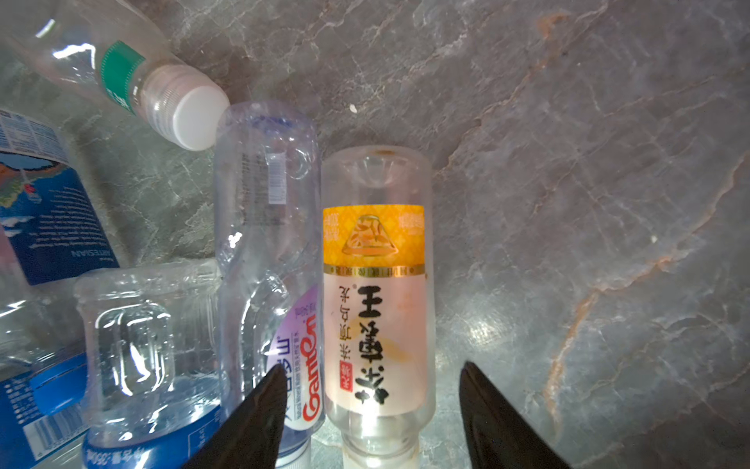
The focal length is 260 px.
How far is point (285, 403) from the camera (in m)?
0.10
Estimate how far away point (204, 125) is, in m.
0.15
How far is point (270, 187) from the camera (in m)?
0.13
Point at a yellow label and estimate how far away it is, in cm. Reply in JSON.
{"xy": [371, 235], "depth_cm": 11.3}
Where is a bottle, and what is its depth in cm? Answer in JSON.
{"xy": [92, 44], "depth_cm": 13.7}
